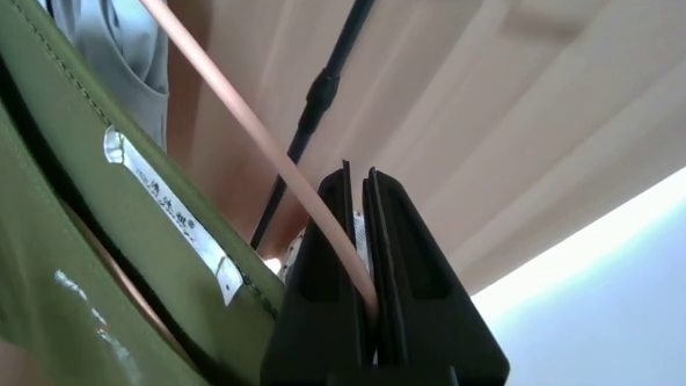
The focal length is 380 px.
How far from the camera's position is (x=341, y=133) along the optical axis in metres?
0.858

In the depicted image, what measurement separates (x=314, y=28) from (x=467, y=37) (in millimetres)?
279

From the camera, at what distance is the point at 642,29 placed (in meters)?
0.711

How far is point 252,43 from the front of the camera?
700 mm

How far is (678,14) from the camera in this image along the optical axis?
0.690 m

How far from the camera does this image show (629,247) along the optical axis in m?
0.911

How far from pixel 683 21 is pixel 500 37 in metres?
0.321

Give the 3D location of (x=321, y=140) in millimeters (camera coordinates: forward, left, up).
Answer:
(870, 49, 118)

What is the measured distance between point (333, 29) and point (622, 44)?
549 millimetres

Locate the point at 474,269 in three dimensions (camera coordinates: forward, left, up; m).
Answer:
(1.263, -0.435, -0.254)

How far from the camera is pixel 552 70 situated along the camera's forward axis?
2.520ft

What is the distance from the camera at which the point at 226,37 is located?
27.17 inches

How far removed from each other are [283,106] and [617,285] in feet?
2.912

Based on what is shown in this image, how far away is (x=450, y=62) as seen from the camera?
2.423ft

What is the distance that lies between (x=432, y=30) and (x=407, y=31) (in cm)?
4.6

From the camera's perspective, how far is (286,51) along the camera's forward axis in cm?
71.0

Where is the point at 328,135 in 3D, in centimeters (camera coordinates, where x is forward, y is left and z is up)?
(85.9, 3.3, 13.0)

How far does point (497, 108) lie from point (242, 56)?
545 millimetres
